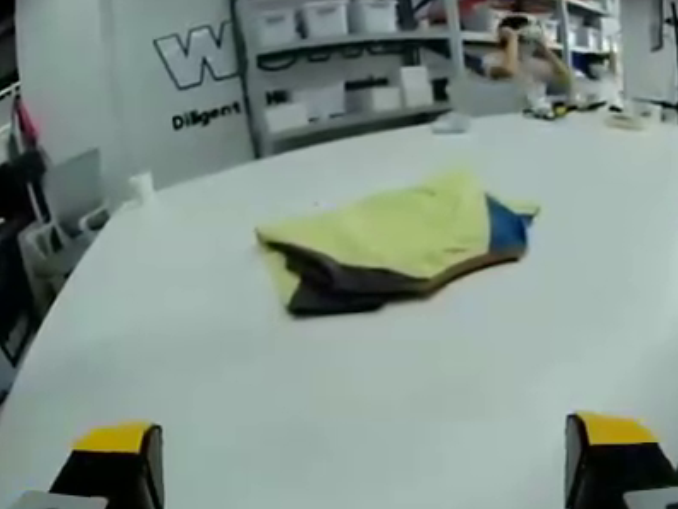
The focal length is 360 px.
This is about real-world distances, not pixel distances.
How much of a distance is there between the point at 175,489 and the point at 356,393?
14.5cm

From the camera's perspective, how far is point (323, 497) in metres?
0.17

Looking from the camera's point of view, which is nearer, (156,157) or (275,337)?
(275,337)

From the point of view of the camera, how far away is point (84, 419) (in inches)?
9.43

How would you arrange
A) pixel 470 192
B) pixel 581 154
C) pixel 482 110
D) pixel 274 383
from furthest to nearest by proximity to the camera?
pixel 482 110
pixel 581 154
pixel 470 192
pixel 274 383

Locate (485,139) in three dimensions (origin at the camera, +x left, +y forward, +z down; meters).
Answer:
(-0.410, 0.930, -0.328)

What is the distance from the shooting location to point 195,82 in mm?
2324

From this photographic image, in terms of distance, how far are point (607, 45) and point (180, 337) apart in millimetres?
4970

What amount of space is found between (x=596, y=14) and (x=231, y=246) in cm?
495.5

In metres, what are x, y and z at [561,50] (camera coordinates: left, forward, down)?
(-2.142, 2.674, -2.045)

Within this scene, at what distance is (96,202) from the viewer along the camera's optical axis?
1796 mm

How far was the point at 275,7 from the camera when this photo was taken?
2308 millimetres

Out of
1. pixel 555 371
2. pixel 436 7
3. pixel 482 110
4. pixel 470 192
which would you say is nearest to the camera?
pixel 555 371

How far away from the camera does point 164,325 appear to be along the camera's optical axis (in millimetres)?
356

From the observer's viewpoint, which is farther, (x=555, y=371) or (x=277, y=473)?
(x=555, y=371)

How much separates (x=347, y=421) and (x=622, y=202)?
0.52m

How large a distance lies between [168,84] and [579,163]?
8.581 feet

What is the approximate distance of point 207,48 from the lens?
88.91 inches

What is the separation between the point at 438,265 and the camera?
36.5 cm

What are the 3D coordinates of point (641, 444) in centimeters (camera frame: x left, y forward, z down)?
(-7.8, 6.0, 5.1)

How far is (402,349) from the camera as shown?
27.3cm

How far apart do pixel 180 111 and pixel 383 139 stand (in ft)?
6.39

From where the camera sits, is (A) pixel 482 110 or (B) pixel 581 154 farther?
(A) pixel 482 110
